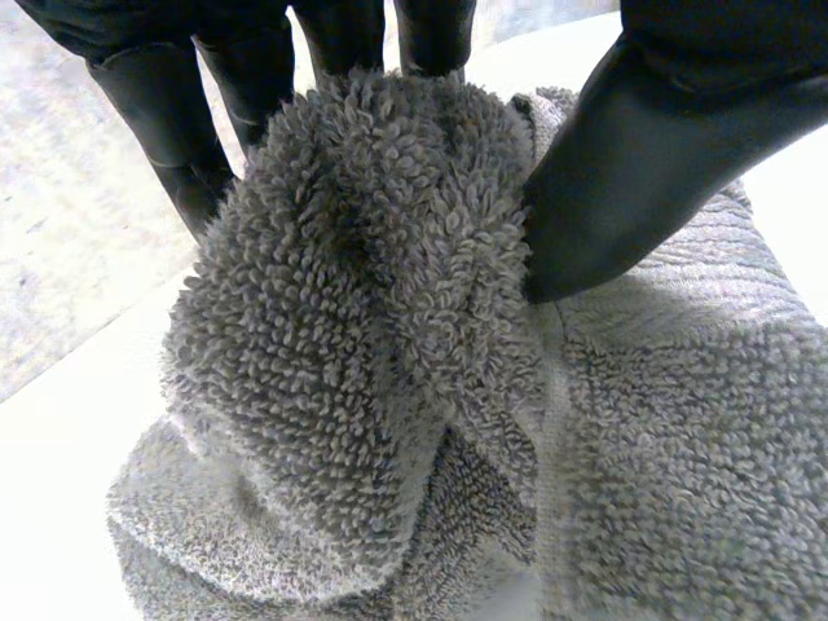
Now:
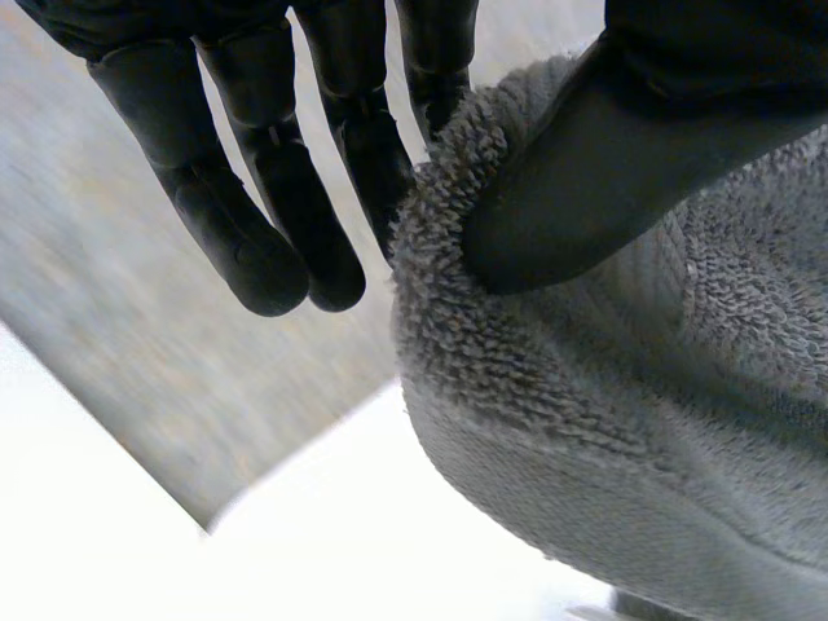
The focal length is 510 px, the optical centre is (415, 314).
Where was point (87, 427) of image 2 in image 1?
out of view
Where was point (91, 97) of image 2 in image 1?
out of view
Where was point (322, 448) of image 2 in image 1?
out of view
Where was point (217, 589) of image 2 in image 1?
out of view
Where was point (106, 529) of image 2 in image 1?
out of view
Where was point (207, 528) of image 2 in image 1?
out of view
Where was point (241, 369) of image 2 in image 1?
out of view
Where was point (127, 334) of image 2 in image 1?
out of view
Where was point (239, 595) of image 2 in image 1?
out of view
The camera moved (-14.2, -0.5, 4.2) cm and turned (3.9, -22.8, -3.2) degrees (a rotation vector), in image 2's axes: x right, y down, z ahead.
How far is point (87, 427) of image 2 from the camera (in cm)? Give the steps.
Match in image 1: out of view, so can't triangulate
Estimated depth ≈ 59.9 cm
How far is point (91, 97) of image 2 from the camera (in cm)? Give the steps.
Match in image 1: out of view, so can't triangulate
Estimated depth ≈ 56.5 cm
